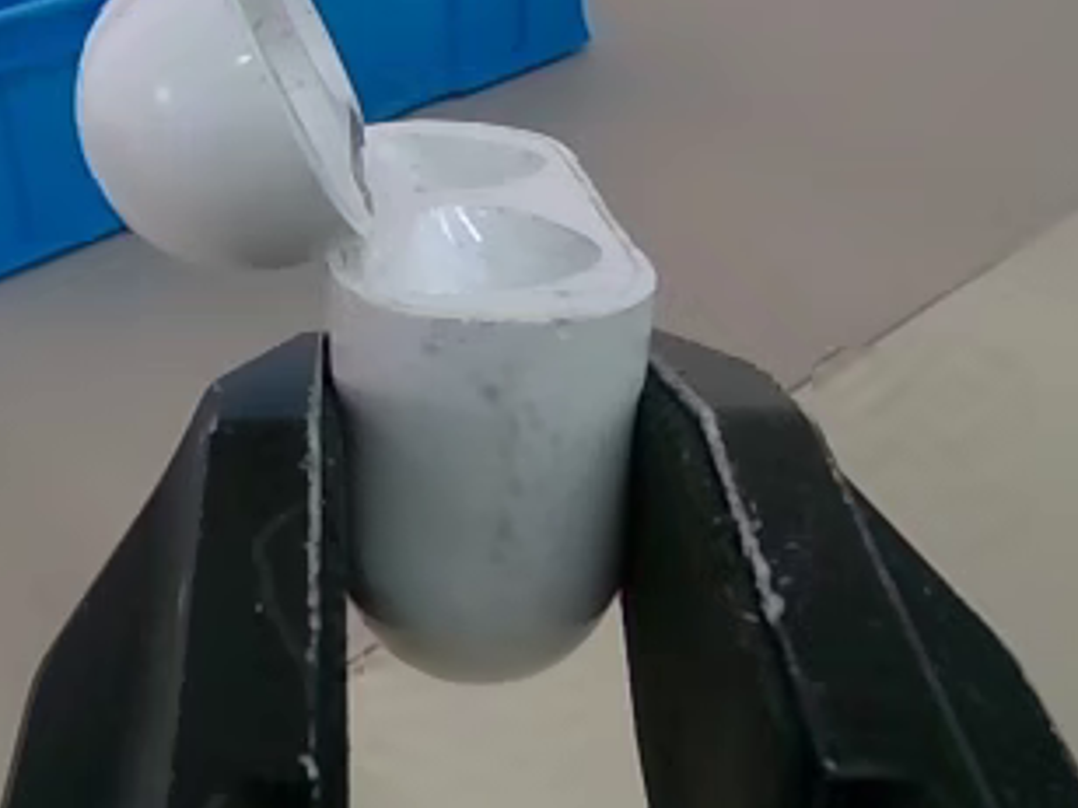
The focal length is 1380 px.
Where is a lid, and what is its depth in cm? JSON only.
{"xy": [218, 124], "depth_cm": 7.8}
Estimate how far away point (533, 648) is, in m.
0.085
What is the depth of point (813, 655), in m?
0.062
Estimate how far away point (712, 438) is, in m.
0.077
